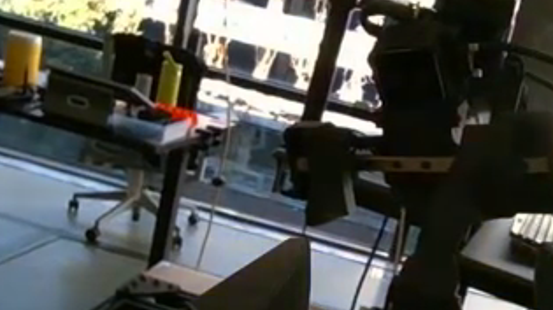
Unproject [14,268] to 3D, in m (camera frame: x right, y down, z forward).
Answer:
(-1.081, 0.483, 2.586)

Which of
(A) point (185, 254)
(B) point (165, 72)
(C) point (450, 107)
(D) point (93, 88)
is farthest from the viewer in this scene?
(A) point (185, 254)

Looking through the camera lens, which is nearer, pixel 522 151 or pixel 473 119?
pixel 522 151

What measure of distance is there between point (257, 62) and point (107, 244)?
4.277ft

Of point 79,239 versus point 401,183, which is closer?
point 401,183

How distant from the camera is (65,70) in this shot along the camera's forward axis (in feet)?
6.762

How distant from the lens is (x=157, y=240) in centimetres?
242.7

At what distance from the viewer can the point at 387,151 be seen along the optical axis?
1.285ft

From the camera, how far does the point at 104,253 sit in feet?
9.388

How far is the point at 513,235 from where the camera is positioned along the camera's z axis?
44.68 inches

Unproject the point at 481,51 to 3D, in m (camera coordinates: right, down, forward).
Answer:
(0.148, -0.075, 0.392)

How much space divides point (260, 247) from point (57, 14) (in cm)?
191.1

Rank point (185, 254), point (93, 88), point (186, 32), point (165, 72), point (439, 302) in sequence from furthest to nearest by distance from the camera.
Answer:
point (186, 32) → point (185, 254) → point (165, 72) → point (93, 88) → point (439, 302)

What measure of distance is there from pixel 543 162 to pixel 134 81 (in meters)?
2.326

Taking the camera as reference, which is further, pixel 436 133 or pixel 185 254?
pixel 185 254

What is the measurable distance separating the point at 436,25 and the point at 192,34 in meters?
3.203

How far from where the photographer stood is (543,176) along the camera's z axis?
33.0 cm

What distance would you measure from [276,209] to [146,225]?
28.34 inches

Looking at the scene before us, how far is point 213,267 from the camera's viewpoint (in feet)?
8.814

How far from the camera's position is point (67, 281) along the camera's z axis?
2.553m

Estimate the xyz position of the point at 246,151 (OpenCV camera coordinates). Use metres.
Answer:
(-0.163, -0.020, 3.498)

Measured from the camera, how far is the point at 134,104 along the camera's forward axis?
7.042 ft

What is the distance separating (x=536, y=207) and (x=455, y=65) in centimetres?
10.8
